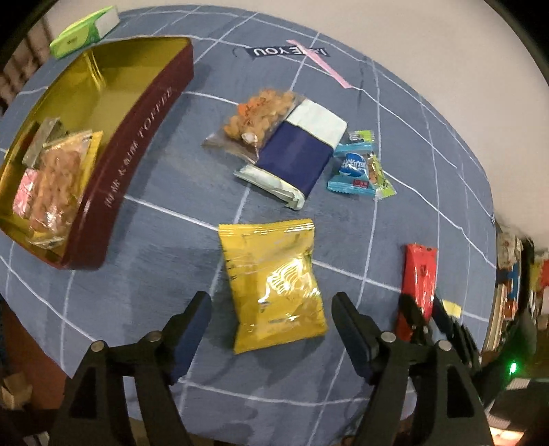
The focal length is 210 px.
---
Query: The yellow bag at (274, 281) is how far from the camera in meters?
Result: 0.14 m.
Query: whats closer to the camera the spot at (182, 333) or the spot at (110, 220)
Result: The spot at (182, 333).
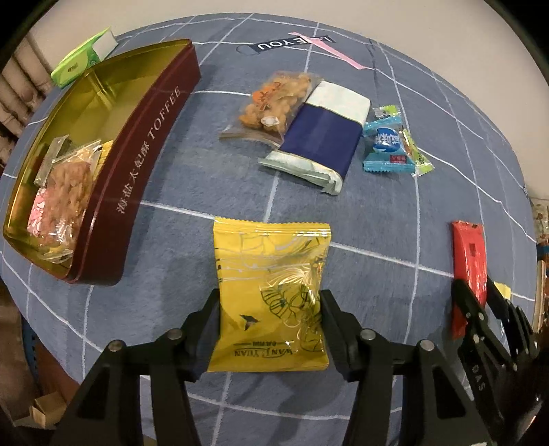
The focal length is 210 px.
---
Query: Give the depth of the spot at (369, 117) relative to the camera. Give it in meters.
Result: 0.17 m.
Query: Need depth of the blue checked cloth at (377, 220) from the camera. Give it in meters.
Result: 0.14 m.
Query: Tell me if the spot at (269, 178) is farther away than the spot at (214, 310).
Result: Yes.
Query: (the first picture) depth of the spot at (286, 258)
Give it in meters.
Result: 0.14 m.
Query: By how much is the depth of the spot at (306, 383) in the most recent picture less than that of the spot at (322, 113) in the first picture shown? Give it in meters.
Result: 0.07 m.
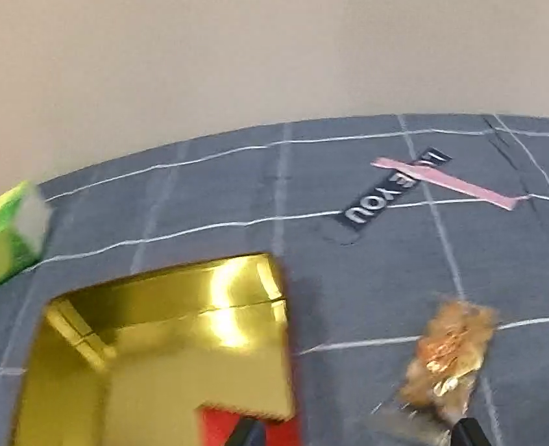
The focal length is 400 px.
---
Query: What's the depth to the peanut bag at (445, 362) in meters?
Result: 0.19 m.
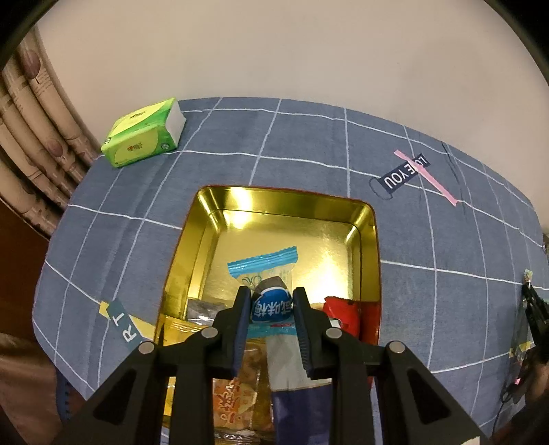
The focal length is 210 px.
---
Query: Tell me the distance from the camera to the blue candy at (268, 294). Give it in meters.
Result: 0.11 m.
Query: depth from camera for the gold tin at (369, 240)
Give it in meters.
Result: 0.19 m.
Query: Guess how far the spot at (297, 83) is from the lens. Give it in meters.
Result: 0.31 m.
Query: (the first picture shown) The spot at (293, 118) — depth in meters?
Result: 0.17 m.
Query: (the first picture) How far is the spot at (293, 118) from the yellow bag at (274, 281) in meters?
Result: 0.14 m.
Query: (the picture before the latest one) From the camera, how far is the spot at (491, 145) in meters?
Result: 0.36 m.
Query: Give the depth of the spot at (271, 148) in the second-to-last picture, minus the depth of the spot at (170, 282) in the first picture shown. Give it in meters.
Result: 0.28 m.
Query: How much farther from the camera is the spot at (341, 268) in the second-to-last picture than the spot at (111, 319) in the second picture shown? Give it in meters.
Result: 0.16 m.
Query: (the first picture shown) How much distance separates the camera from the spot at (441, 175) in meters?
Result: 0.25 m.
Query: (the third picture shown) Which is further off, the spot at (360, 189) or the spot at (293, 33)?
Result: The spot at (293, 33).
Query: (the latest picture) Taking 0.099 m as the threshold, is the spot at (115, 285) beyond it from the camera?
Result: Yes.
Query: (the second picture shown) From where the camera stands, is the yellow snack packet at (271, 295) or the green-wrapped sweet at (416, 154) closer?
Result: The yellow snack packet.
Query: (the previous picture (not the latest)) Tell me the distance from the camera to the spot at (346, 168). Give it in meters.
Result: 0.37 m.
